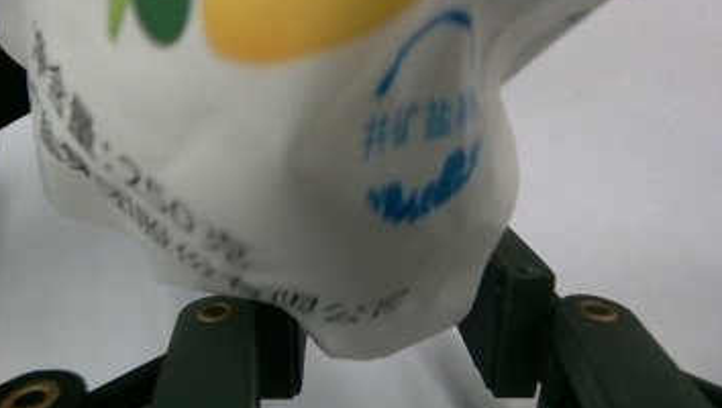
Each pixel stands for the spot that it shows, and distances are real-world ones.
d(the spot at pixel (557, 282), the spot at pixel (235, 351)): 10.2 cm
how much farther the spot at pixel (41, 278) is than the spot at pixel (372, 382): 6.9 cm
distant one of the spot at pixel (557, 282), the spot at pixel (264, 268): the spot at pixel (557, 282)
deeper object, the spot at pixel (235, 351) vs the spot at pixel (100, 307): the spot at pixel (100, 307)
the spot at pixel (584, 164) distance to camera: 15.7 cm
